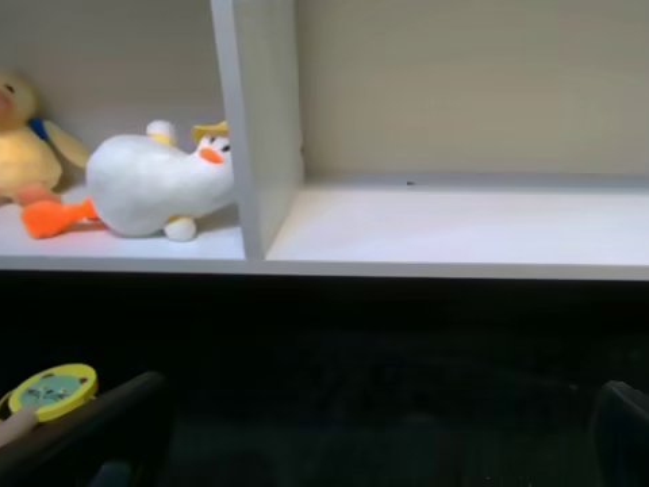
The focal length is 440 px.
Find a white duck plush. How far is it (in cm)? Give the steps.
Position in the image: (158, 187)
Edge pixels: (127, 236), (129, 136)
Size in the image = √((129 − 127)² + (236 − 136)²) = 100 px
Real size ≈ 7.2 cm
Distance from the camera = focal length × real size ÷ size in the image = 440 × 7.2 ÷ 100 = 31.7 cm
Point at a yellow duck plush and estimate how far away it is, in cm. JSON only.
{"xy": [14, 164], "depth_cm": 35.9}
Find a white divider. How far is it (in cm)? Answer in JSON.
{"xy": [254, 22], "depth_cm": 29.0}
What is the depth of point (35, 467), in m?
0.062
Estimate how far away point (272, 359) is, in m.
0.340
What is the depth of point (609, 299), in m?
0.369
